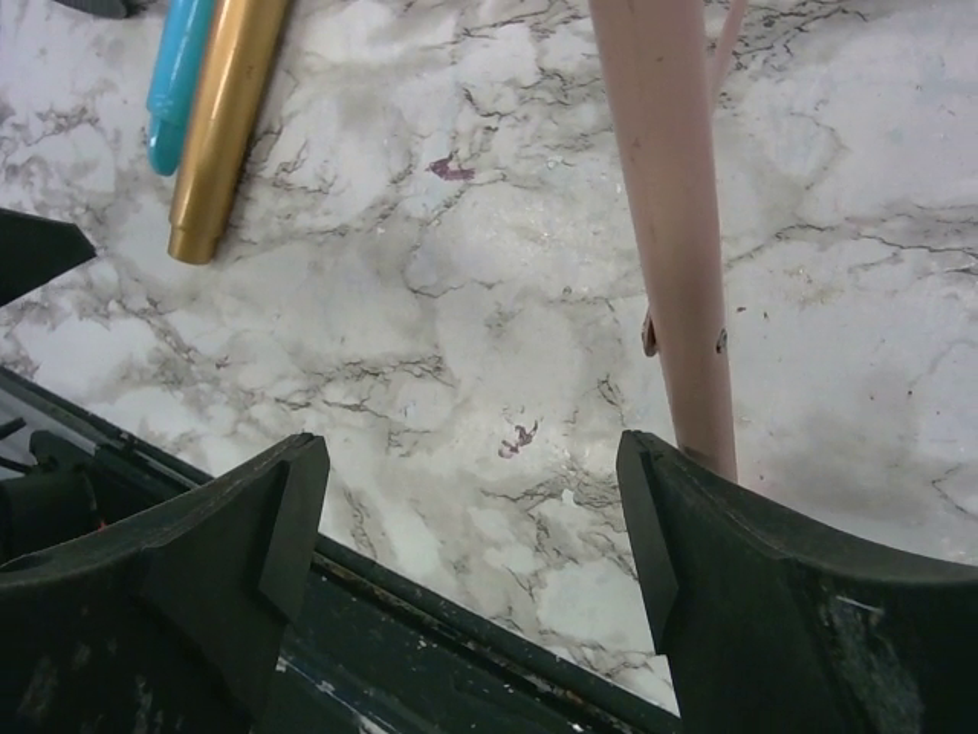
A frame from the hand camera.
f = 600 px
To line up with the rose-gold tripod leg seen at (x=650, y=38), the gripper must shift right.
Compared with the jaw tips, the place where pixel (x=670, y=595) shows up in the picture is lower.
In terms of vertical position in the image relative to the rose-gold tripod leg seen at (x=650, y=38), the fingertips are further down.
